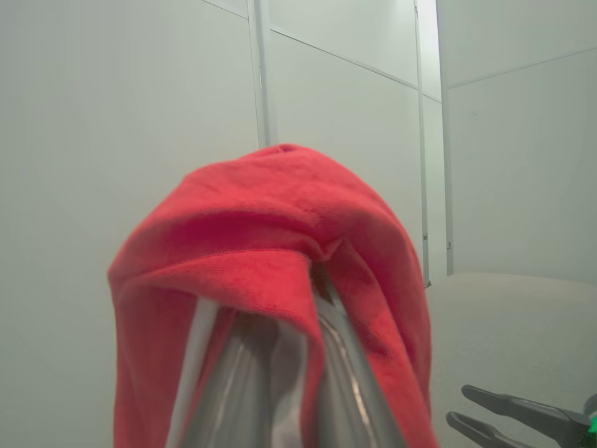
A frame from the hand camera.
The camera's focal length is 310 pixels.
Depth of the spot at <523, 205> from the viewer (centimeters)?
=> 116.7
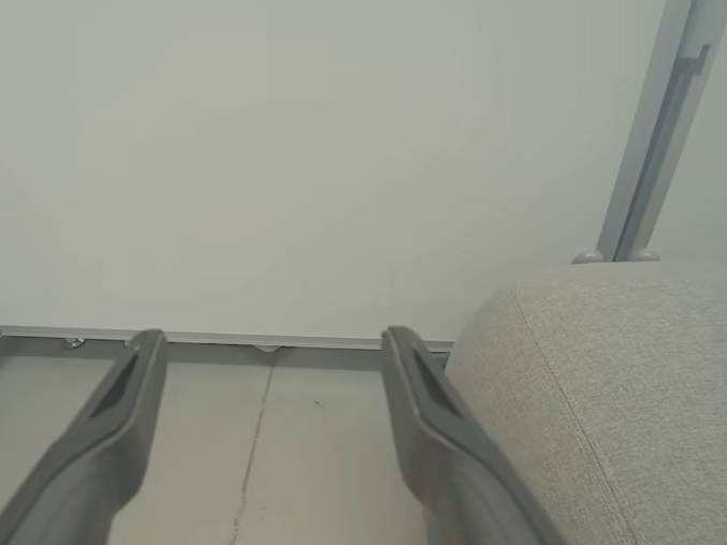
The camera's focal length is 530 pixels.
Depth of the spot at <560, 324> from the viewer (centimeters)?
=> 42.5
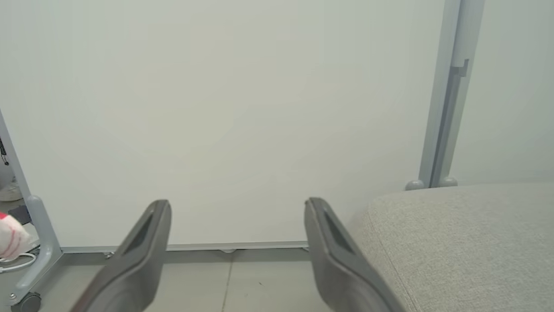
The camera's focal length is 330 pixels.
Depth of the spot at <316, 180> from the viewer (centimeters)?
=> 79.8
